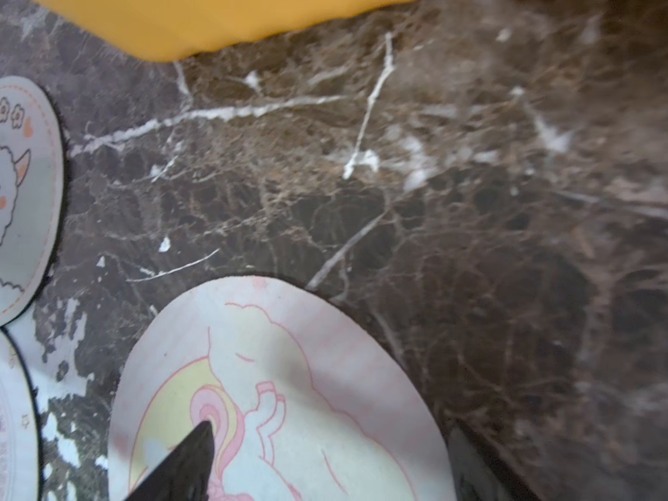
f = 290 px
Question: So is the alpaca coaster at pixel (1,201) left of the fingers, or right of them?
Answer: I'd say left.

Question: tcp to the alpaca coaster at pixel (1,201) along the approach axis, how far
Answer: 0.141 m in the pointing direction.

